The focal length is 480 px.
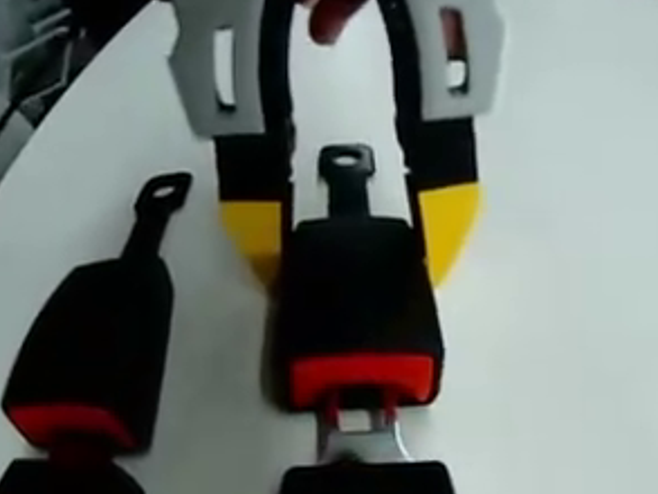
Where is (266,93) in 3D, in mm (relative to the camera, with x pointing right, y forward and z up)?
(-18, 135, 46)

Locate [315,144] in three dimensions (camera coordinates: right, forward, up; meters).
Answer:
(-0.008, 0.265, 0.058)

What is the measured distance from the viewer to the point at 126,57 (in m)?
0.425

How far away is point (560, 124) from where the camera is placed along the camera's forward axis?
0.287 meters

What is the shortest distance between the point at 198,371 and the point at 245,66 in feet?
0.343

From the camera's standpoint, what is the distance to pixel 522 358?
0.160 metres

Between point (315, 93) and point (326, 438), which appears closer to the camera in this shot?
point (326, 438)

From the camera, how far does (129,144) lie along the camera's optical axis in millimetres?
287

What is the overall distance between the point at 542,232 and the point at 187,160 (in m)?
0.192

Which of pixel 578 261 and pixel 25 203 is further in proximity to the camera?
pixel 25 203

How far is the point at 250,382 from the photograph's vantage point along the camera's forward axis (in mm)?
158

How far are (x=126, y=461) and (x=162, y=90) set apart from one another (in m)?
0.290

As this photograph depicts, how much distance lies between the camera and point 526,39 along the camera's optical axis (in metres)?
0.422

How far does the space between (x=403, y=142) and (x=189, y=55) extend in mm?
69

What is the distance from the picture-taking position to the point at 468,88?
131mm

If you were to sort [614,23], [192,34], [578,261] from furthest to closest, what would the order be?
1. [614,23]
2. [578,261]
3. [192,34]

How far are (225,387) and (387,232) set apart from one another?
0.260ft

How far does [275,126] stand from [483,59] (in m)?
0.064

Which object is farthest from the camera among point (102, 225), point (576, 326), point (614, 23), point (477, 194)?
point (614, 23)

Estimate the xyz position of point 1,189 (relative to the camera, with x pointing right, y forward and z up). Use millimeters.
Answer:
(-225, 274, 54)

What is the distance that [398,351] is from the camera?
5.15 inches

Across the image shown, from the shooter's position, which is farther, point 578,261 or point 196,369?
point 578,261

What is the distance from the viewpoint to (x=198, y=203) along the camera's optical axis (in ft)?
0.764
